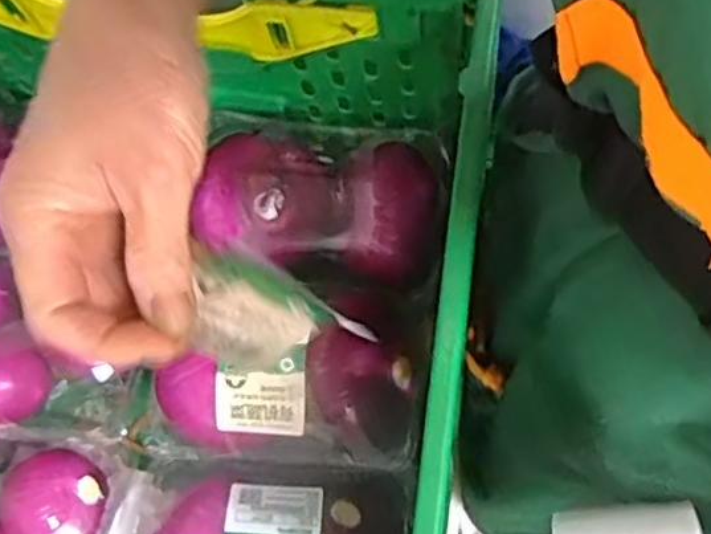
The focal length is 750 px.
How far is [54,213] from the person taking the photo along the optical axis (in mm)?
266

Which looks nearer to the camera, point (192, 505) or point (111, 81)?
point (111, 81)

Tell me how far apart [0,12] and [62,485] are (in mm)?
279

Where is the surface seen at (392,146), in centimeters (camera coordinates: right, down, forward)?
(2.6, -7.6, 49.8)

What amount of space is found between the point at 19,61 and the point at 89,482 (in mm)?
278

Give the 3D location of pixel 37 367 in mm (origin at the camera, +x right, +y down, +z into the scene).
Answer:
(-202, 67, 505)

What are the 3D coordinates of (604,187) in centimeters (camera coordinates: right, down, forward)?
(10.0, -3.1, 29.9)

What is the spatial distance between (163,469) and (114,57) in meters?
0.304

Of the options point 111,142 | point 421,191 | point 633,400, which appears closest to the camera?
point 111,142

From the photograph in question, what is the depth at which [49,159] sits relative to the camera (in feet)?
0.871

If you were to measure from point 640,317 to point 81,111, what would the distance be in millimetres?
217

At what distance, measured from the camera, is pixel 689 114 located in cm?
18.2

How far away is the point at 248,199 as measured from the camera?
19.54 inches

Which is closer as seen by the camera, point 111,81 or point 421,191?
point 111,81

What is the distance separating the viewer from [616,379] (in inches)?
12.44

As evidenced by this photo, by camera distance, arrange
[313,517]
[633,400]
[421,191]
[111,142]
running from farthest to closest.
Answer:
[421,191], [313,517], [633,400], [111,142]

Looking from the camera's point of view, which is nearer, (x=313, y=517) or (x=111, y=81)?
(x=111, y=81)

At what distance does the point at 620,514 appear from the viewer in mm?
312

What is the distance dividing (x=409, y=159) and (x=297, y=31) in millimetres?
104

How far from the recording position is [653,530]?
304 mm

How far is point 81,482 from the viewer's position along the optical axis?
1.592ft

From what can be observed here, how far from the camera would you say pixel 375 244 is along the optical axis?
18.99 inches

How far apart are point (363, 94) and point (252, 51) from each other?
80mm
